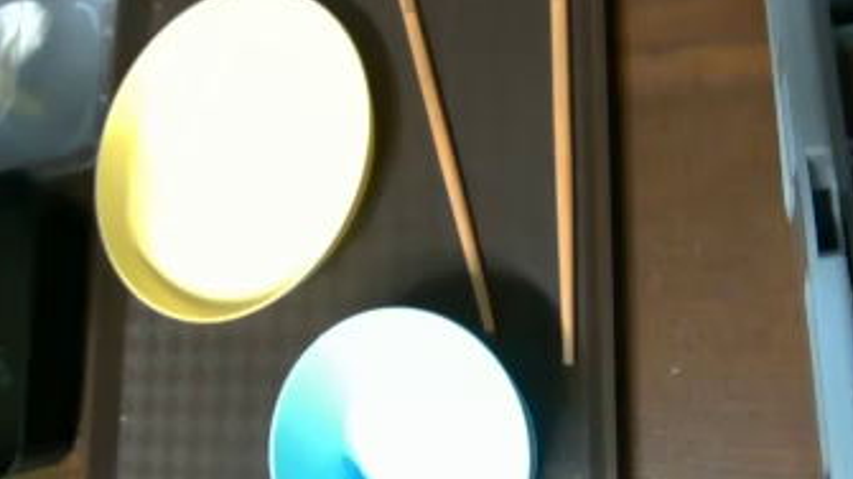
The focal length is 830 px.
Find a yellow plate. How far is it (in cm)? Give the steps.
Pixel: (238, 126)
Edges: (157, 309), (310, 2)
Size in the image = √((310 − 157)² + (309 − 2)²) = 343 px
Physical size ≈ 18.3 cm
Depth = focal length × physical size ÷ size in the image = 830 × 18.3 ÷ 343 = 44.3 cm
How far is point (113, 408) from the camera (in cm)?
47.8
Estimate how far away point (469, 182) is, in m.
0.387
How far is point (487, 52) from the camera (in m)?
0.391
